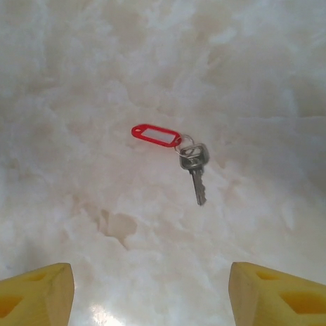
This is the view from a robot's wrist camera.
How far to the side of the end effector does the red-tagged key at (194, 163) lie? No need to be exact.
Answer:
4 centimetres right
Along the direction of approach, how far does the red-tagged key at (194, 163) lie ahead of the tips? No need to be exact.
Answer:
approx. 15 centimetres
